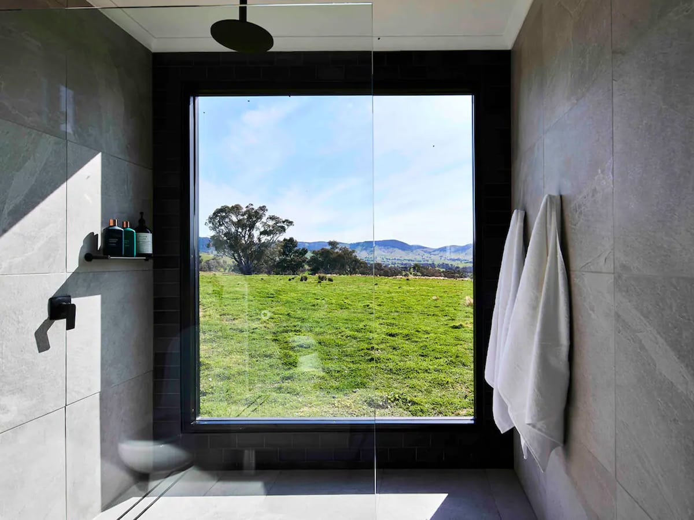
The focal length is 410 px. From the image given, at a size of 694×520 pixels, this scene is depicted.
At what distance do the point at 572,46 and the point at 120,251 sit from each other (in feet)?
5.78

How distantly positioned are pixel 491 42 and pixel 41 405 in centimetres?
264

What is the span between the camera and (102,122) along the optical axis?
1497 millimetres

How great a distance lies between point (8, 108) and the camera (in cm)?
137

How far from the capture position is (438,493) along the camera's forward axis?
2.06 meters

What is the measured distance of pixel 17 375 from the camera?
1.38 m

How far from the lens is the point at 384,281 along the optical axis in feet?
7.33

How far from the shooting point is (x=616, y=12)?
1127mm

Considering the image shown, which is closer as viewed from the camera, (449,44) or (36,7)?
(36,7)

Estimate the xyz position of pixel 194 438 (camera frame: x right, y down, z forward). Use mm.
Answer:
(-565, 661, 1504)

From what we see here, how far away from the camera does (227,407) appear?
4.97 ft

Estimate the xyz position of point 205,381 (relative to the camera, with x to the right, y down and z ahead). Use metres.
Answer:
(-0.53, 0.45, 1.52)

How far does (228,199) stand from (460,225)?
54.6 inches

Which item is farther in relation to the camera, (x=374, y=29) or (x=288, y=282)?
(x=374, y=29)

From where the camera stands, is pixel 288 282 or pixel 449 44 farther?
pixel 449 44

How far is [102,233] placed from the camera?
145cm

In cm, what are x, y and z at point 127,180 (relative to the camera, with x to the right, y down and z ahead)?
(-81, -29, 150)

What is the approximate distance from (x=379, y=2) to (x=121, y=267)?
1.62m

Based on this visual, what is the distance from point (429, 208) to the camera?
2.37 metres

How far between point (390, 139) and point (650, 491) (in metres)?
1.92

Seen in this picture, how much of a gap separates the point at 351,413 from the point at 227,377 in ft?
1.60
